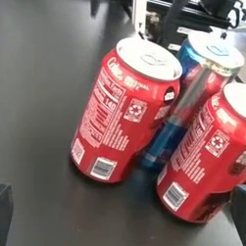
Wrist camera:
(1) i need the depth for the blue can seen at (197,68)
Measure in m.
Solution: It's roughly 0.271 m from the lens.
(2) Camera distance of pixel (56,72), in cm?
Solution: Roughly 41.3 cm.
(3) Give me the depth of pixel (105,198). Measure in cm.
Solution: The depth is 29.3 cm.
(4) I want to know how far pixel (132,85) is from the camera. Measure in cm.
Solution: It's roughly 23.5 cm from the lens.
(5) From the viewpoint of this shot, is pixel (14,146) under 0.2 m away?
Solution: no
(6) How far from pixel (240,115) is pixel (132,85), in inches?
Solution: I'd say 3.2 in.
